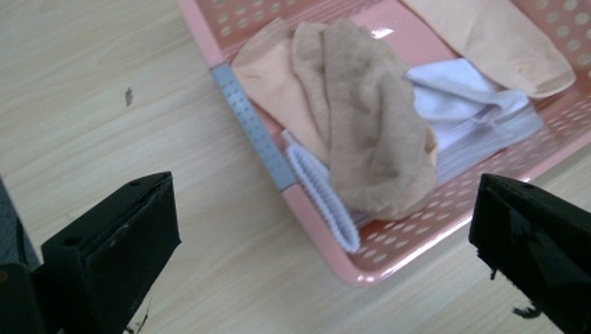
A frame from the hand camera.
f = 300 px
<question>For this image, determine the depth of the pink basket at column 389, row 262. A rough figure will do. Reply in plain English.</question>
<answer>Close to 16 centimetres.</answer>
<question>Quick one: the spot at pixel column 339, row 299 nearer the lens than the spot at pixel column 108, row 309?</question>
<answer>No.</answer>
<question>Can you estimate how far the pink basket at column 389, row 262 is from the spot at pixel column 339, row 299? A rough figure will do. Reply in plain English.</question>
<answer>I'd say 9 centimetres.</answer>
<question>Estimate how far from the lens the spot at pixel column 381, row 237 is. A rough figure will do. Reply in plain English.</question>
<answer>The spot at pixel column 381, row 237 sits about 20 centimetres away.</answer>
